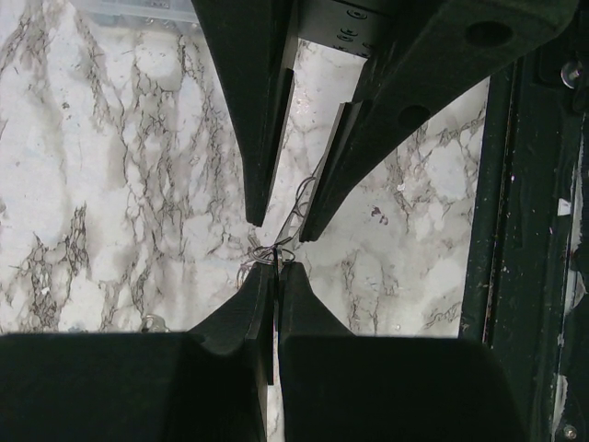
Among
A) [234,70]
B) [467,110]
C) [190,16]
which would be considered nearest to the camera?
[234,70]

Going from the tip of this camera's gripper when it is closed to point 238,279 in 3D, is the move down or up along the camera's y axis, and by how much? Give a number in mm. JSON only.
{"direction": "down", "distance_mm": 33}

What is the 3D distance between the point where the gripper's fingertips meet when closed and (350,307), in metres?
0.208

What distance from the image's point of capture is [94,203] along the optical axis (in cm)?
35.3

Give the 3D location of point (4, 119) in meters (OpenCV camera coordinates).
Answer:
(-0.298, -0.108, 0.362)

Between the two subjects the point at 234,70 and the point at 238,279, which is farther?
the point at 238,279

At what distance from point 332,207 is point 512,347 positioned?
0.985 ft

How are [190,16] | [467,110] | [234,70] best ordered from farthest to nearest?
[467,110] > [190,16] > [234,70]

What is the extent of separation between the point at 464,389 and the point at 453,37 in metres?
0.065

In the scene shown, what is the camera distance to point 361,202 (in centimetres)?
34.7

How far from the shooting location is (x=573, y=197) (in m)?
0.342

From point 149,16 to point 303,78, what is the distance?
0.153 m

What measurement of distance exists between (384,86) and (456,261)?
29.3 centimetres

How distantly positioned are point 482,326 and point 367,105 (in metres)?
0.317

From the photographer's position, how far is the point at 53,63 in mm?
365

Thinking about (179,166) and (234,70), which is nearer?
(234,70)

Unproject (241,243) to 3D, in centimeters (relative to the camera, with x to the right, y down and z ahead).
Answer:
(-5.4, 1.7, 34.7)

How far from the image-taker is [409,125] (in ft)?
0.324

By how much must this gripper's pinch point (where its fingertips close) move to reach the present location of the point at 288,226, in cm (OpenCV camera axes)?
(-0.2, -1.7, 19.5)

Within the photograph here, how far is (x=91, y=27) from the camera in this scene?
36.7 centimetres

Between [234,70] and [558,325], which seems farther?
[558,325]

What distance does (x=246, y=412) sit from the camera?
6.2 cm

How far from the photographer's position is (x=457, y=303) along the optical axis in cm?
33.9

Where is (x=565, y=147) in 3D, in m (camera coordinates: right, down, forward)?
(0.261, -0.076, 0.347)

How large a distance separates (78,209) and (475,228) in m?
0.388

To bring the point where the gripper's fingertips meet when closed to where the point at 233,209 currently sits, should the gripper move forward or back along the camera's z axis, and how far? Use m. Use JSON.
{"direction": "forward", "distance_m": 0.201}

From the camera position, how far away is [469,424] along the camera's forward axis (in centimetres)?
2.9
